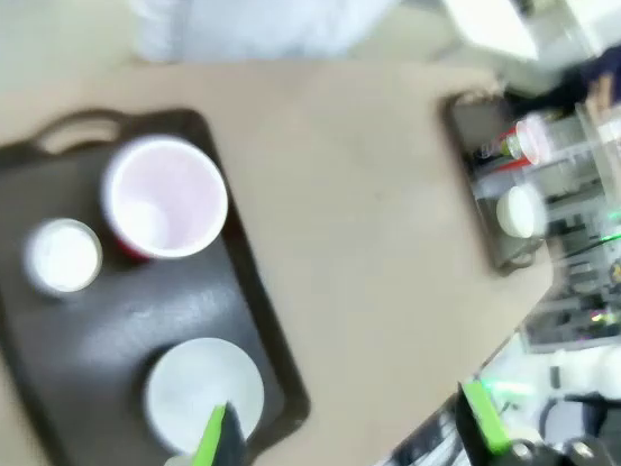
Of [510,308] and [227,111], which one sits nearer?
[227,111]

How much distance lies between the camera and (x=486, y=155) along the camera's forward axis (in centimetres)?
78.7

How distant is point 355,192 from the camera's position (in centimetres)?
62.5

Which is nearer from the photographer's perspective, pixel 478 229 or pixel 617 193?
pixel 478 229

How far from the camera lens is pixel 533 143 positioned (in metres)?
0.734

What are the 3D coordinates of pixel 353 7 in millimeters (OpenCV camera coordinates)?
(58, -318, 512)

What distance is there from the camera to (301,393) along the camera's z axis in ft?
1.563

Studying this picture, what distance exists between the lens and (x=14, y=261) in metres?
0.318

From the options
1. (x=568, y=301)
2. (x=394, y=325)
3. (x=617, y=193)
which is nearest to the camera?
(x=394, y=325)

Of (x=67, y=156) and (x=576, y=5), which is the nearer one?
(x=67, y=156)

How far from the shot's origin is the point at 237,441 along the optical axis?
0.133 metres

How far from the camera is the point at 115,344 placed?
367 mm

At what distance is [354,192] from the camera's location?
2.041ft

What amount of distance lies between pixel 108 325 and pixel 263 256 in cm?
20.0

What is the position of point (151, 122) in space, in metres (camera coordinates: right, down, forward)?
(-0.184, -0.128, 0.436)

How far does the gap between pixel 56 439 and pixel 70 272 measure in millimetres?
192

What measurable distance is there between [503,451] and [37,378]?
390mm

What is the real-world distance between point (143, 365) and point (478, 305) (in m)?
0.604

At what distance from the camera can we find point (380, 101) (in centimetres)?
69.8

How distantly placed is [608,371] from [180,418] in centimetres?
76.8

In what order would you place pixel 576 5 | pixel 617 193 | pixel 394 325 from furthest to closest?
pixel 576 5 > pixel 617 193 > pixel 394 325

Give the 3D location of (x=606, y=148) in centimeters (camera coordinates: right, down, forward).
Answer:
(147.5, -43.8, 163.0)

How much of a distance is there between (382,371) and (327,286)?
0.509ft
